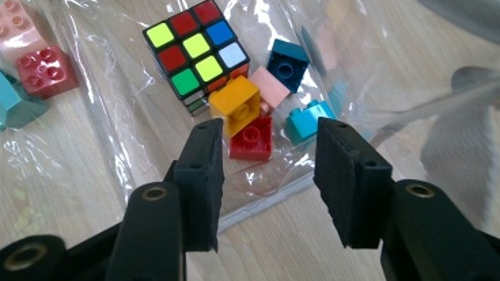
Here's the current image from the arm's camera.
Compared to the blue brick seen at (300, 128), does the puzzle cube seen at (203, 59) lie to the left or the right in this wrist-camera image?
left
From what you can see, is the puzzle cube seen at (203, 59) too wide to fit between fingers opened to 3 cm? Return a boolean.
true
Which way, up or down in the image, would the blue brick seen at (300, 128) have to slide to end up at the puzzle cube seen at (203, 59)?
up
